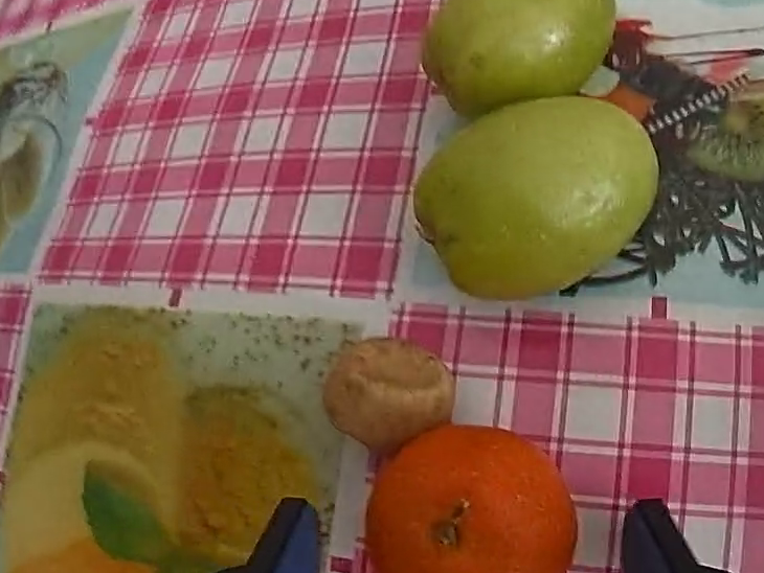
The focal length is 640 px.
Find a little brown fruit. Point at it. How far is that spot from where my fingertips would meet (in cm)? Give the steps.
Where the fingertips would meet: pixel (471, 524), depth ≈ 12.9 cm
Little brown fruit: pixel (389, 389), depth ≈ 12.2 cm
Ahead = object depth - fingertip depth = 12.2 - 12.9 = -0.7 cm
Right of the fingertips ≈ -1.6 cm
Down from the fingertips ≈ -2.8 cm
Distance = √(ahead² + right² + down²) = √((-0.7)² + (-1.6)² + (-2.8)²) = 3.3 cm
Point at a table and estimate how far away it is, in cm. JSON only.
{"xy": [732, 414], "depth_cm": 12.9}
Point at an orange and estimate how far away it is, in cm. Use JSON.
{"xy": [469, 527], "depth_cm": 10.2}
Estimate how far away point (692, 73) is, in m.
0.154
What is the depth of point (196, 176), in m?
0.172
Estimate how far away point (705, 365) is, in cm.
13.3
